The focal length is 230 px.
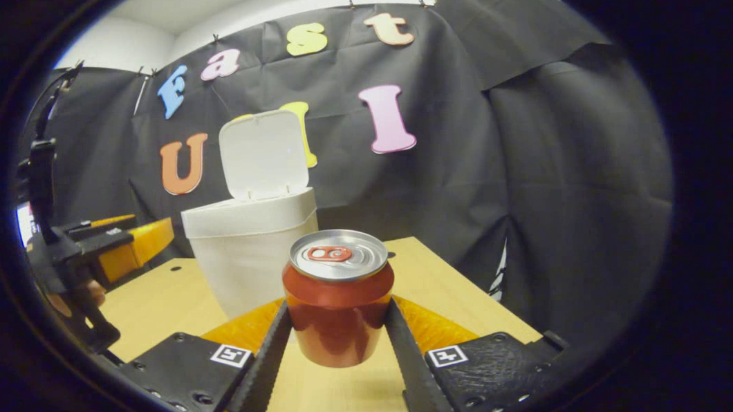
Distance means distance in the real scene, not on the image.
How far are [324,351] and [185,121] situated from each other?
1189 mm

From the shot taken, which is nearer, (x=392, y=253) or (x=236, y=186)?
(x=236, y=186)

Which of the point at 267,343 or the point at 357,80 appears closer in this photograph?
the point at 267,343

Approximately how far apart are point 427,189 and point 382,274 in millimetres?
743

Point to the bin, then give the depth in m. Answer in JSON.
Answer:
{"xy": [250, 250], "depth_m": 0.268}

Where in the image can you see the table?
[160,298]

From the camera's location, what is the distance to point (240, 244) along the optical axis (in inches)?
10.38

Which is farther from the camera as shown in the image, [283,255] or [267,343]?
[283,255]

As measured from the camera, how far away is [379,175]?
79.0 cm

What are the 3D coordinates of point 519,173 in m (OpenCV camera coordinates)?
(0.558, -0.129, 0.652)

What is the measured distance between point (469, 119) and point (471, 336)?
2.826 feet

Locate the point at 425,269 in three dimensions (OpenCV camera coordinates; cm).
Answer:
(16.8, 20.0, 58.4)

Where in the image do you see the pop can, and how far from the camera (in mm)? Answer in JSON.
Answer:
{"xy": [338, 305], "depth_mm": 94}

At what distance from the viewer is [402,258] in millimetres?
680

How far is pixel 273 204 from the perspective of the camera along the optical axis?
0.858 ft

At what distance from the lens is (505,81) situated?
53.7cm

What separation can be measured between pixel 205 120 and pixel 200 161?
22.3 cm

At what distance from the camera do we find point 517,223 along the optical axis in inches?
28.16

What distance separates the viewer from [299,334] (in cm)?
11.6

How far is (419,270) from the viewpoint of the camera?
0.584 m
